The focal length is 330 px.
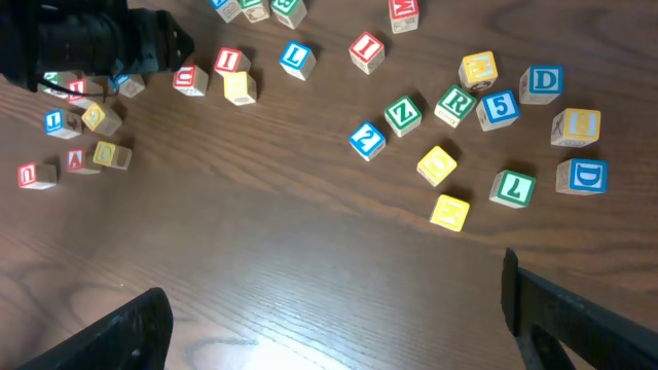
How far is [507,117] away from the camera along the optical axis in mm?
338

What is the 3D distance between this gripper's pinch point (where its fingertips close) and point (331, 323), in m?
0.311

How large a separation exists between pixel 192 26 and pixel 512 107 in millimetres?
430

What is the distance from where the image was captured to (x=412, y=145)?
0.386 meters

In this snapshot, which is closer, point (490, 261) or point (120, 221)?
point (490, 261)

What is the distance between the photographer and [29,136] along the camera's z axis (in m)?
0.515

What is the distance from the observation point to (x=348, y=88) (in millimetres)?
412

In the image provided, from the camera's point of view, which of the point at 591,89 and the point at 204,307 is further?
the point at 204,307

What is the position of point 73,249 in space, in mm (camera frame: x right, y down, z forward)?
(-359, 94, 471)

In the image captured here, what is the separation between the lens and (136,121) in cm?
47.4

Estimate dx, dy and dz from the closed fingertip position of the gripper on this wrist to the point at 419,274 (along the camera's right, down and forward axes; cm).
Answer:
(10.4, 6.6, 27.2)

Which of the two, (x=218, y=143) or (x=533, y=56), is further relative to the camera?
(x=218, y=143)

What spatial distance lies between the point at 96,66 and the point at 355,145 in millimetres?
277

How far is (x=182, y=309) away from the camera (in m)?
0.422

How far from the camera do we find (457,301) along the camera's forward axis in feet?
1.165

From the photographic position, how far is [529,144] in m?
0.359

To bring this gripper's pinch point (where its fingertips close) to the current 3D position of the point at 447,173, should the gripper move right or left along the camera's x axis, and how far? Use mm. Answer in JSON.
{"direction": "right", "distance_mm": 126}

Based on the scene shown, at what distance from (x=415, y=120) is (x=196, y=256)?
1.036 ft

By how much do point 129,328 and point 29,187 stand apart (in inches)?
21.85

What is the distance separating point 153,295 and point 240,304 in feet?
1.128

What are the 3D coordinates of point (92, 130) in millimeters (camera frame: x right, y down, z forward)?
(-319, -73, 451)

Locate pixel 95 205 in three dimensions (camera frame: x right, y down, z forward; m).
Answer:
(-0.329, 0.031, 0.472)

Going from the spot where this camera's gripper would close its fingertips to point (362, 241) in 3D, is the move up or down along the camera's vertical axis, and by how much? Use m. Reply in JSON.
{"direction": "down", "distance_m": 0.032}

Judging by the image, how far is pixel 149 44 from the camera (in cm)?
36.7

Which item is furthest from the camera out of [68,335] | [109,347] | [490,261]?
[68,335]

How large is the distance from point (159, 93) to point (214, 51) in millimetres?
98

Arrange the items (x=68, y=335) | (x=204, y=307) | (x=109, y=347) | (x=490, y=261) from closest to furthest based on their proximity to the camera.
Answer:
1. (x=109, y=347)
2. (x=490, y=261)
3. (x=204, y=307)
4. (x=68, y=335)
